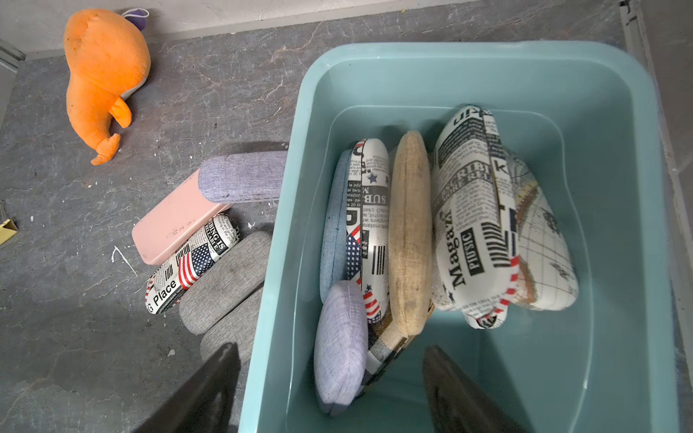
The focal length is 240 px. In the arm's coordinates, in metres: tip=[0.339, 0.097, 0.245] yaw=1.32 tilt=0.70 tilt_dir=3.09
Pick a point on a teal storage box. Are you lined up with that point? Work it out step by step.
Teal storage box: pixel (468, 49)
Going straight down, the gripper lands at: (351, 322)
Offset right in the picture ≈ 0.086 m
Offset up in the picture ≈ 0.176 m
Picture right, in the arm's axes = (cos(yaw), sin(yaw)) = (cos(1.32), sin(1.32)) = (0.248, 0.969)
Picture up, in the arm's axes = (-sin(yaw), cos(yaw)) = (-0.969, 0.248)
Move = offset right × picture right + offset up × picture up = 0.086 × (0.248, 0.969) + 0.176 × (-0.969, 0.248) = (-0.149, 0.127) m
Target = tip + move = (0.339, 0.097) + (-0.149, 0.127) = (0.190, 0.224) m
Distance to move = √((-0.149)² + 0.127²) = 0.196 m
Lined up (within 0.02 m)? 0.196 ≥ 0.02, so no
